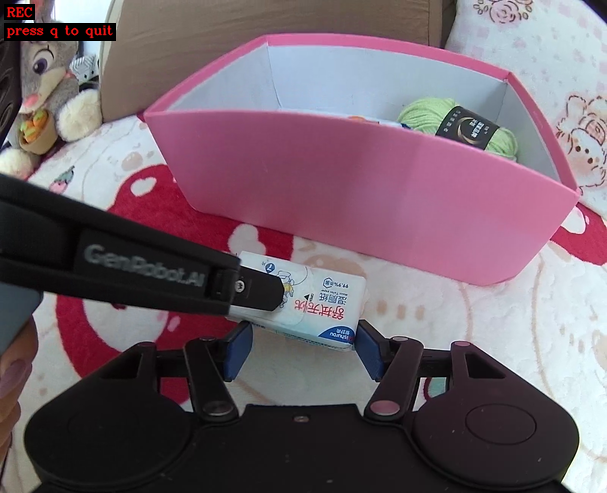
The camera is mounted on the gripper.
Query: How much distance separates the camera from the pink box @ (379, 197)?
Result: 15.1 centimetres.
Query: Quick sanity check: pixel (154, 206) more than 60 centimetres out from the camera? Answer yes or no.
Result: No.
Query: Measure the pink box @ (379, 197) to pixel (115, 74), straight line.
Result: 54.4 centimetres.
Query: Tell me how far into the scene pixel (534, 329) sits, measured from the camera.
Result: 14.8 centimetres.
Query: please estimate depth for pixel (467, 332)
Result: 15.8 centimetres.
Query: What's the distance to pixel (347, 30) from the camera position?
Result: 22.5 centimetres.
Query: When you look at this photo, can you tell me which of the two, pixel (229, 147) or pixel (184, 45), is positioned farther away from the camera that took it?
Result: Pixel (184, 45).
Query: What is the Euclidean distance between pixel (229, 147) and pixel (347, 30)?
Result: 21.4 centimetres.
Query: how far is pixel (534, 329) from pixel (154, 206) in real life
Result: 35.1 centimetres.
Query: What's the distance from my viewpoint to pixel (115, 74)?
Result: 35.7 centimetres.
